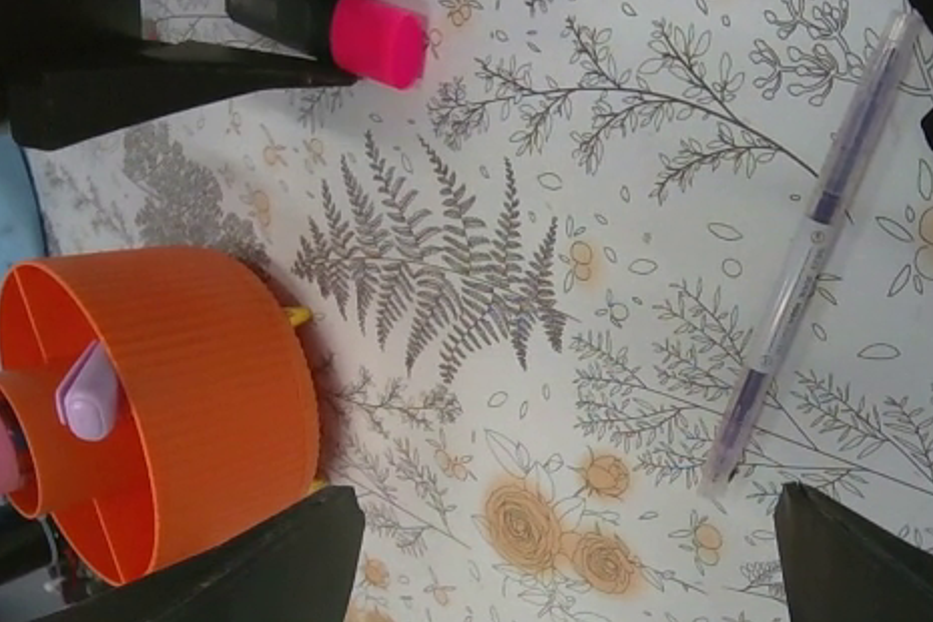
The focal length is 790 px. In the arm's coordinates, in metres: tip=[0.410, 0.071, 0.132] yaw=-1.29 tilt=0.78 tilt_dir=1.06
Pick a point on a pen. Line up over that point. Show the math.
Pen: at (875, 97)
Where the gripper would land: (789, 357)
Error right in the image ≈ 0.017 m
Error up in the image ≈ 0.073 m
Image right, in the arm's axes = (cos(yaw), sin(yaw)) = (cos(-1.29), sin(-1.29)) = (0.277, -0.961)
Image up, in the arm's axes = (-sin(yaw), cos(yaw)) = (0.961, 0.277)
Move = error right * image right + error up * image up = 0.017 * (0.277, -0.961) + 0.073 * (0.961, 0.277) = (0.075, 0.004) m
Target = tip + move = (0.410, 0.071) + (0.075, 0.004) = (0.485, 0.075) m
Distance to move = sqrt(0.075^2 + 0.004^2) = 0.075 m
Already lined up (within 0.02 m)? 0.075 >= 0.02, so no
